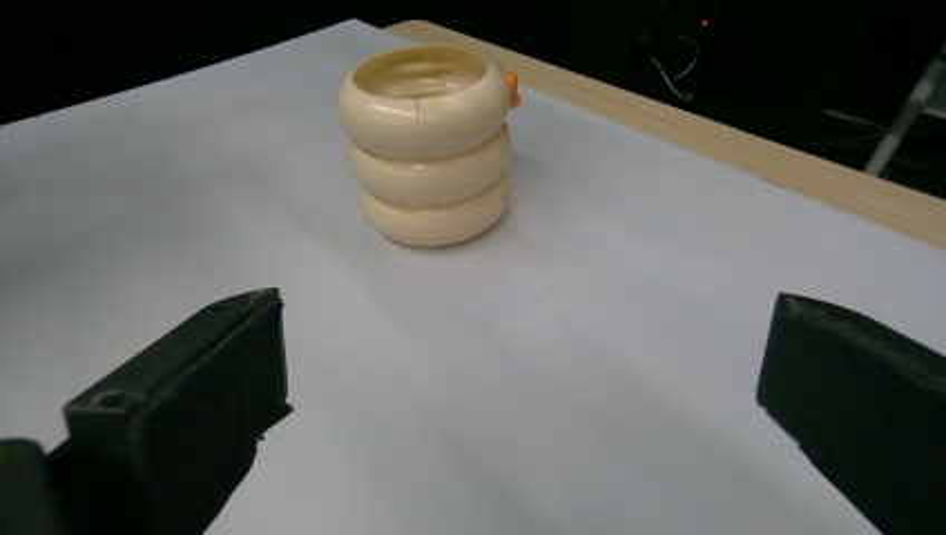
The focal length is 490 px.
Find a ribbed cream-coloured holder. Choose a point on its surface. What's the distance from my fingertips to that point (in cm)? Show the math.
Where the fingertips would meet: pixel (510, 295), depth: about 11.2 cm
Ribbed cream-coloured holder: pixel (404, 163), depth: about 27.1 cm
Forward = object depth - fingertip depth = 27.1 - 11.2 = 15.9 cm
Right of the fingertips: about -4.7 cm
Down from the fingertips: about -6.4 cm
Distance = sqrt(forward^2 + right^2 + down^2) = sqrt(15.9^2 + (-4.7)^2 + (-6.4)^2) = 17.8 cm
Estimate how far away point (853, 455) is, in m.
0.068
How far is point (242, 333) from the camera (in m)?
0.073
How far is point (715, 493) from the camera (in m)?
0.198
